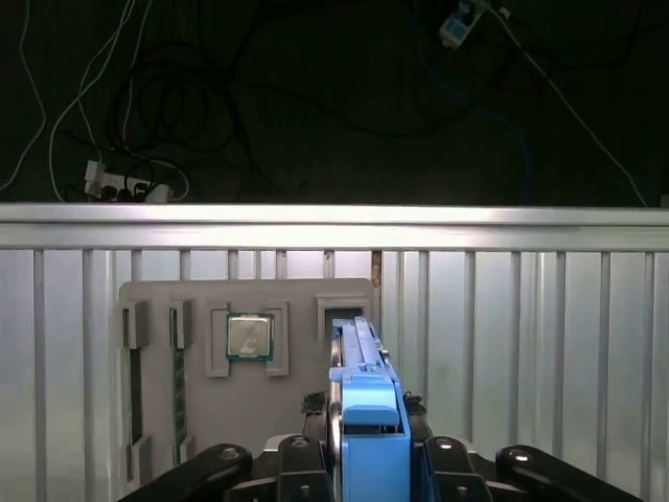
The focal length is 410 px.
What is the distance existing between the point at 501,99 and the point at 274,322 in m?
1.110

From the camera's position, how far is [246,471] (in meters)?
0.103

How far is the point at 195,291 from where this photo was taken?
1.078 feet

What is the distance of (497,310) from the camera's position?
35.0cm

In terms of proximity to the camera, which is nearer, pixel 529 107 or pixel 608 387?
pixel 608 387

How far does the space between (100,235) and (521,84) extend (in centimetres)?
120.1

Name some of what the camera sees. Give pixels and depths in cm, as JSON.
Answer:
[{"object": "ribbed metal table", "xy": [545, 345], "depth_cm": 35.2}, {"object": "disk", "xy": [369, 402], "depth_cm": 13.0}, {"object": "grey parts tray", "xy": [145, 292], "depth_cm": 32.7}, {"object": "processor", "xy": [251, 336], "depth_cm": 32.1}]

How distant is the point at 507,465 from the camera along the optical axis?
0.104 meters

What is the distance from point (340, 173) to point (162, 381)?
0.901m

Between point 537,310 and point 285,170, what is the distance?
2.953ft

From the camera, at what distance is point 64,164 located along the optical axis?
1146 mm

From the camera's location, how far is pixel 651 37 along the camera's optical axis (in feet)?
3.880

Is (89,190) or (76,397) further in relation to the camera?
(89,190)

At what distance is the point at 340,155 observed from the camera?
1.152 m

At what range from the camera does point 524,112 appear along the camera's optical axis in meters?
1.174

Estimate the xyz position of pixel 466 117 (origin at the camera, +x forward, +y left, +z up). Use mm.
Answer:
(1166, -375, 392)

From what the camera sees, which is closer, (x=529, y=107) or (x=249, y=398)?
(x=249, y=398)

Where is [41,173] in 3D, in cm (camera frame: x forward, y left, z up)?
(114.7, 82.2, 23.2)
